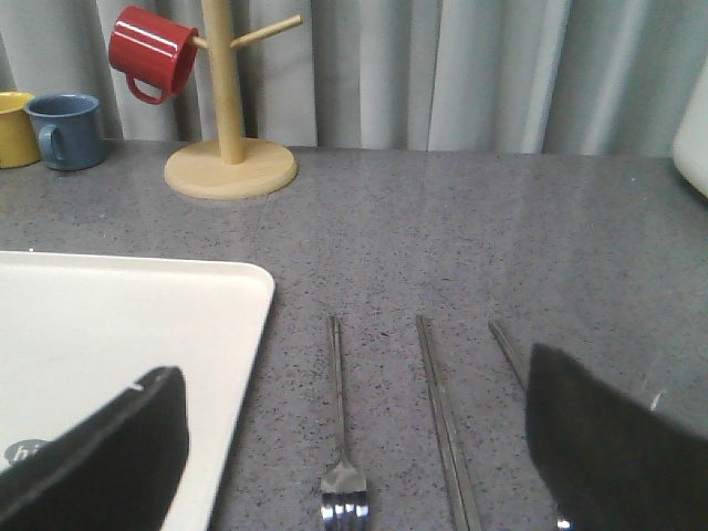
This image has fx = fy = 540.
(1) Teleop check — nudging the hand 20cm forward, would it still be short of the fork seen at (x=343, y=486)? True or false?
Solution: false
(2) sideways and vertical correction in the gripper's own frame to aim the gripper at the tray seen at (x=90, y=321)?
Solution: 19.6cm to the left / 11.7cm down
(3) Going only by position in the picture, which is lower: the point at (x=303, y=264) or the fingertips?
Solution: the fingertips
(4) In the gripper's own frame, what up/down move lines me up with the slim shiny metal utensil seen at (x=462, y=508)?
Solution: 15.7cm down
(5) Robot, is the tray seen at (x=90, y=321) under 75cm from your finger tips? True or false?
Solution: true
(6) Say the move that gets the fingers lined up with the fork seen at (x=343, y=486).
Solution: 0.8cm to the left / 15.0cm down
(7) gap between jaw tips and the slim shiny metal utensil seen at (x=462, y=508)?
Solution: 20.9cm
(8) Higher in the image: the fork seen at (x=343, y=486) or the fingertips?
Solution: the fingertips
